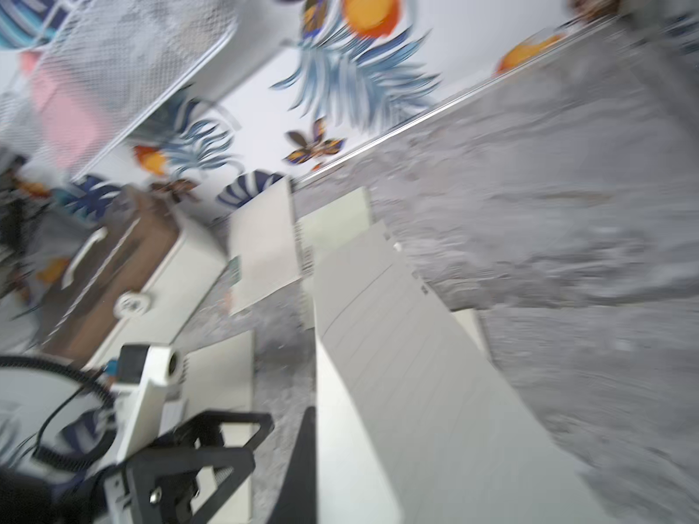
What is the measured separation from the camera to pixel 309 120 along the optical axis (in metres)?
0.59

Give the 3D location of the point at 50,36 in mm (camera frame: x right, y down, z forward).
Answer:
(-436, -306, 383)

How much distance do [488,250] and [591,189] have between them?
127 mm

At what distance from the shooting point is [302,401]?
0.44 metres

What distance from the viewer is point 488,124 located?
470 mm

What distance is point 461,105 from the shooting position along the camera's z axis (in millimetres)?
511

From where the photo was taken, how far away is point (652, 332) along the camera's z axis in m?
0.30

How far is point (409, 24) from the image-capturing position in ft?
1.55

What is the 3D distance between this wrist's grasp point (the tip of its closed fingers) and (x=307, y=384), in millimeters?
378

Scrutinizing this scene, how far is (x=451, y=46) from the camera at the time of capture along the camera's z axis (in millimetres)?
489

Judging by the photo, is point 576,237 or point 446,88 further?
point 446,88

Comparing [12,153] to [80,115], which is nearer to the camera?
[80,115]

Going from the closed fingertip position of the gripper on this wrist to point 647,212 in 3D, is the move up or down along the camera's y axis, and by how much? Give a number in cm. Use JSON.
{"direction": "up", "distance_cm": 9.8}

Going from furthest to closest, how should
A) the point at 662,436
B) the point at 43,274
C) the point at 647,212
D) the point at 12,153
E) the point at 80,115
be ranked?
the point at 43,274 > the point at 12,153 > the point at 80,115 > the point at 647,212 > the point at 662,436

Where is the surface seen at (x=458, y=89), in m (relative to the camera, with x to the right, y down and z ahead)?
(0.188, -0.282, 0.529)

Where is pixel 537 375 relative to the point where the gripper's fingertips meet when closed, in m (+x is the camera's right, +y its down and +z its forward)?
(0.201, 0.060, 0.230)

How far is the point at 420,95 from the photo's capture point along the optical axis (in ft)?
1.80

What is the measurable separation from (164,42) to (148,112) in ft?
0.29

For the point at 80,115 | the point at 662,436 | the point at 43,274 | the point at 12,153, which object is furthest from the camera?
the point at 43,274

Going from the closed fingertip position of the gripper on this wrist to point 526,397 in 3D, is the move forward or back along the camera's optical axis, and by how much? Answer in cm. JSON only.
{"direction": "forward", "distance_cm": 22.7}

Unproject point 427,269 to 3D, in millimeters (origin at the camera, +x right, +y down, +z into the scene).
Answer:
(107, 9, 426)

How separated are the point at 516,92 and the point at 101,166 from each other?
816 mm

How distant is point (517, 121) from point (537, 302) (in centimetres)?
25.4

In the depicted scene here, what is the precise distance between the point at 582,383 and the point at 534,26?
0.48 meters

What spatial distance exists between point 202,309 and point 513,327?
596 mm

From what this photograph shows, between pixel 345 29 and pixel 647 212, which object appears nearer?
pixel 647 212

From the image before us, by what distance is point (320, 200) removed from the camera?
592 mm
